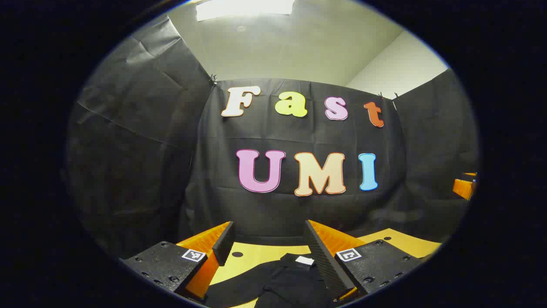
**Which one is more in the foreground, pixel <282, 124> or pixel <343, 202>?
(1) pixel <343, 202> (2) pixel <282, 124>**
1

**Which one is more in the foreground, pixel <320, 180> or pixel <171, 173>?
(1) pixel <320, 180> (2) pixel <171, 173>**
2

**I want to know how far pixel <237, 175> is from the camera.
(1) 37 cm (2) 80 cm**
2

**does pixel <258, 186> exceed 200 cm in distance from the camera
(1) Yes (2) No**
2

**Depth to pixel <335, 143>, please.
(1) 126 cm (2) 81 cm**
2

